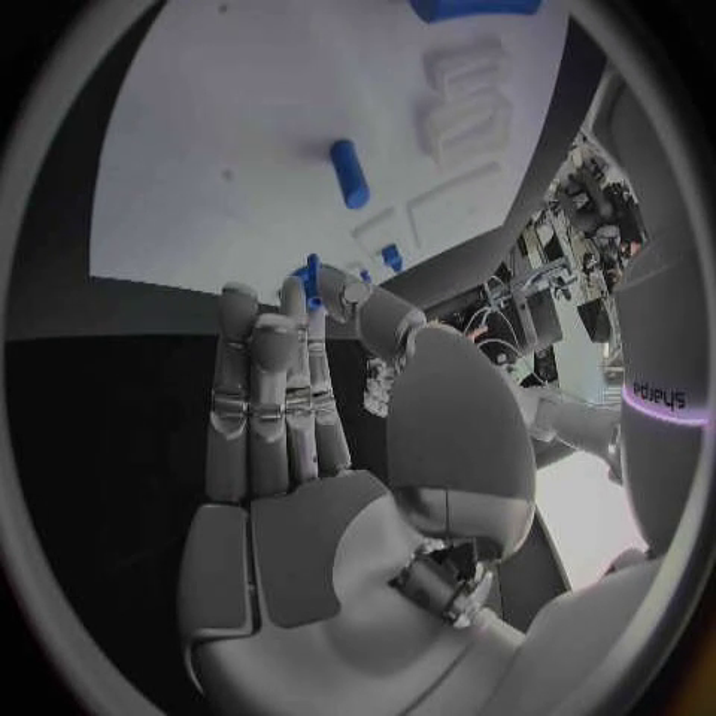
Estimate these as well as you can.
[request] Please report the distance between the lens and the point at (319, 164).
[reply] Roughly 11.5 cm.
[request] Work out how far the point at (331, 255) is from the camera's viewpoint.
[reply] About 23.3 cm.
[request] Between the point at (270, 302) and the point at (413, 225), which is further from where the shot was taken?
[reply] The point at (270, 302) sits farther back.
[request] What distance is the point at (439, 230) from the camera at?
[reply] Close to 24.1 cm.
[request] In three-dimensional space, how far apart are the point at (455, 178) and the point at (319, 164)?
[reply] approx 14.0 cm
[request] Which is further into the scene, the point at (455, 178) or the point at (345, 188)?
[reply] The point at (455, 178) sits farther back.
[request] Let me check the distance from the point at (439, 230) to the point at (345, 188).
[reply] I get 19.9 cm.
